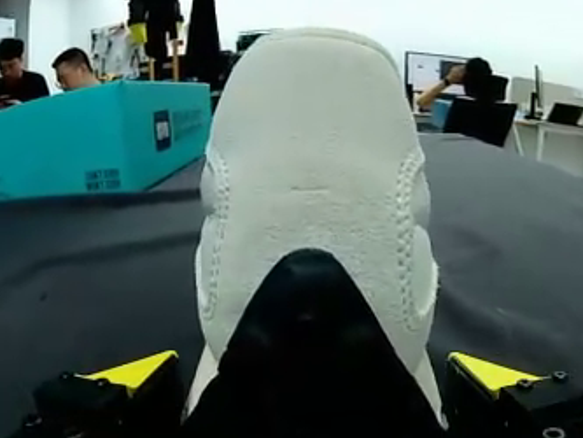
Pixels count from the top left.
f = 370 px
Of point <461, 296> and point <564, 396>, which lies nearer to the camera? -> point <564, 396>
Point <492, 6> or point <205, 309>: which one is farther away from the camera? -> point <492, 6>
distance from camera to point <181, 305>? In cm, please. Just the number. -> 19.3
